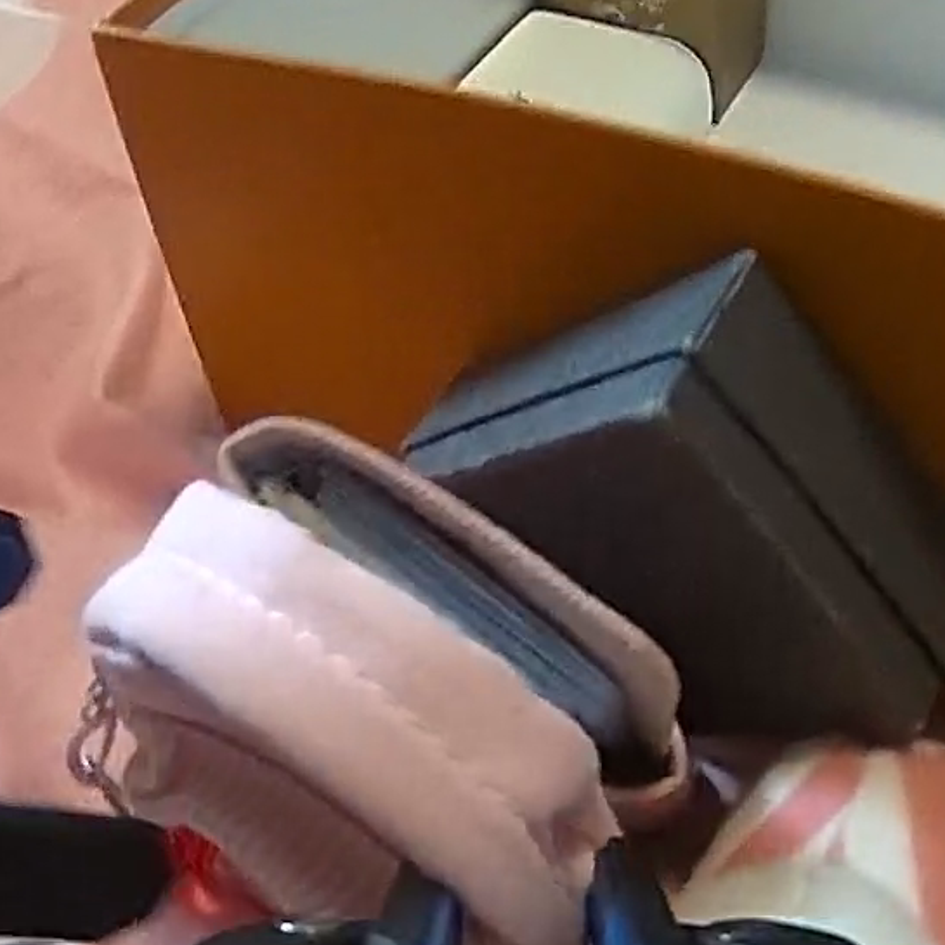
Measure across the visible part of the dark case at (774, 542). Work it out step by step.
Actual size ≈ 8.2 cm
Edge pixels: (557, 336), (938, 698)
Apparent size = √((938 − 557)² + (698 − 336)²) = 526 px
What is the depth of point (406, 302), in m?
0.24
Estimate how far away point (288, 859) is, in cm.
14.0
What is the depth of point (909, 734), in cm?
19.5
